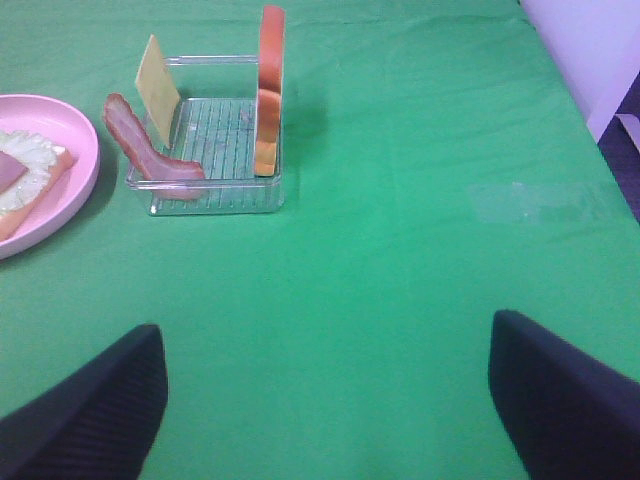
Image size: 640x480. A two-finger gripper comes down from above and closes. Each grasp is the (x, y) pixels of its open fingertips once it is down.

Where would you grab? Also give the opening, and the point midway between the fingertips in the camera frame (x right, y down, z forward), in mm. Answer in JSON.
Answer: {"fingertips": [[182, 148], [191, 212]], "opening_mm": 84, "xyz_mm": [-123, -40, 460]}

